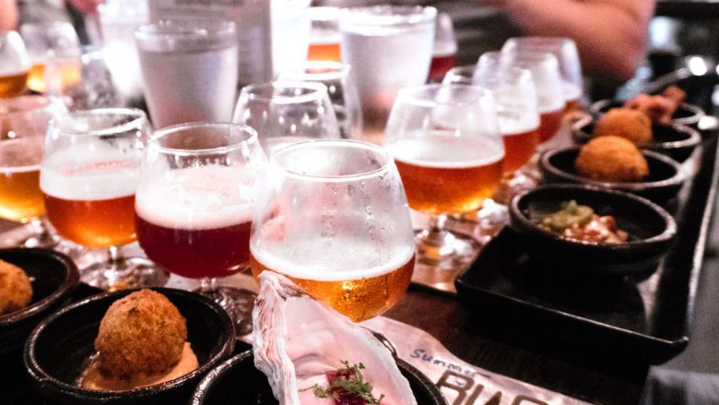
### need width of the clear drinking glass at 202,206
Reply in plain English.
It's about 0.059 meters across.

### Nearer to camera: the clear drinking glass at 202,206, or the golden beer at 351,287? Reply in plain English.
The golden beer is nearer.

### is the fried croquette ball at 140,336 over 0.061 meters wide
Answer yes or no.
no

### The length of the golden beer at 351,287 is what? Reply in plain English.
0.066 meters, roughly.

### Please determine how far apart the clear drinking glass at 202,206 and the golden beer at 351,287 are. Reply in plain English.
Close to 0.095 meters.

